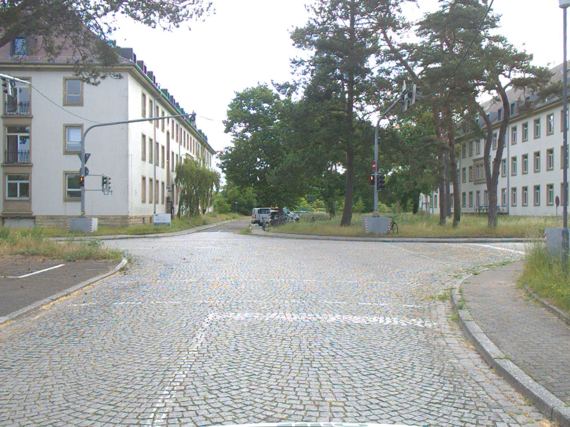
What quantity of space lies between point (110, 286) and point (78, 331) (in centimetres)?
449

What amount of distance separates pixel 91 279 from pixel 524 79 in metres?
25.7

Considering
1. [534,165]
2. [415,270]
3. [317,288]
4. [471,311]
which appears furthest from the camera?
[534,165]

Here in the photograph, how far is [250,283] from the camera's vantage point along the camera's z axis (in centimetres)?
1180

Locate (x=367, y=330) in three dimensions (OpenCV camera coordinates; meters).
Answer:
(1.07, 1.44, 7.43)

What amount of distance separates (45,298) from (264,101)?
45.7 m

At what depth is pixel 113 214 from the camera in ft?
146

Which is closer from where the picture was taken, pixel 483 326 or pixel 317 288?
pixel 483 326

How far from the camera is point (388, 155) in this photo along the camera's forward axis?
36234 millimetres

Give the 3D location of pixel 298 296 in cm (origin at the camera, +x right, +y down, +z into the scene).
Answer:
(24, 139, 1007)

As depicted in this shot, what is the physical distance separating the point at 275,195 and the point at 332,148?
18640 mm

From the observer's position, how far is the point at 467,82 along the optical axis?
29851mm

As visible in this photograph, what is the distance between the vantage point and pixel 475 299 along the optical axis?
9.69 metres

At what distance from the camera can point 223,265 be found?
15624 mm

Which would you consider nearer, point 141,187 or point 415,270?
point 415,270

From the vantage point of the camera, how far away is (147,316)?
8382 millimetres

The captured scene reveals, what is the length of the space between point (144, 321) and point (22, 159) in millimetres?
40752

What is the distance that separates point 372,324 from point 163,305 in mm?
3405

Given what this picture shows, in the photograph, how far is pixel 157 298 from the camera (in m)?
10.1

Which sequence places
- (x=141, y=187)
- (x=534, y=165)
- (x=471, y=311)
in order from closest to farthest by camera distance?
(x=471, y=311), (x=141, y=187), (x=534, y=165)

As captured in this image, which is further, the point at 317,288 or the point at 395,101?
the point at 395,101

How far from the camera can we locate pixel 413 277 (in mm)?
13476

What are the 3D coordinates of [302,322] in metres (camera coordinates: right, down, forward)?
(0.25, 1.43, 7.93)
